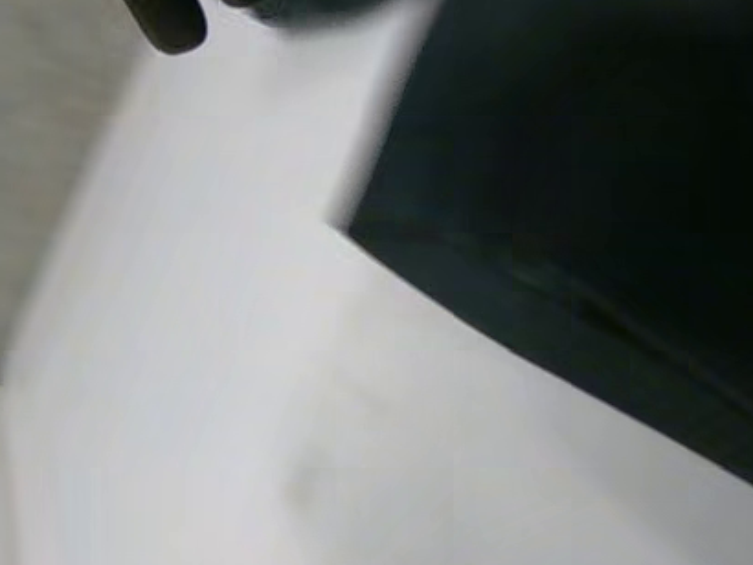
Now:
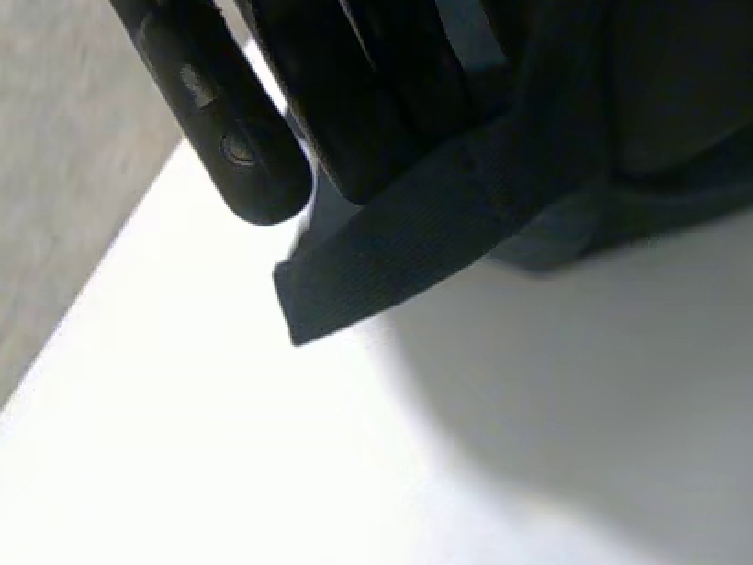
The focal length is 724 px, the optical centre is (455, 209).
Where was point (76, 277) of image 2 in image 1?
[122, 78]
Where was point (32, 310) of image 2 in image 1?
[96, 102]
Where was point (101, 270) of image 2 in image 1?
[139, 72]
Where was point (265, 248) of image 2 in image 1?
[246, 53]
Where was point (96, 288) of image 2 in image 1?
[137, 85]
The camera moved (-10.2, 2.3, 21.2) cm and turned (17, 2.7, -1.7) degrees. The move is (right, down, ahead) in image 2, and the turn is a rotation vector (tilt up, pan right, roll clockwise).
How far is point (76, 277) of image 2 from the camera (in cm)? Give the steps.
In image 1: (122, 78)
Lens distortion: small
With the camera's turn undone = (122, 78) rotated by (-17, -2.7, 1.7) degrees = (85, 284)
Parallax in x = 85 - 76 = 9 px, too small to triangulate
Depth by eye: about 51.6 cm
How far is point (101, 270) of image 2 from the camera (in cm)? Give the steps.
In image 1: (139, 72)
Lens distortion: small
With the camera's turn undone = (139, 72) rotated by (-17, -2.7, 1.7) degrees = (103, 278)
Parallax in y = 278 - 270 = 8 px, too small to triangulate
Depth by eye: about 51.8 cm
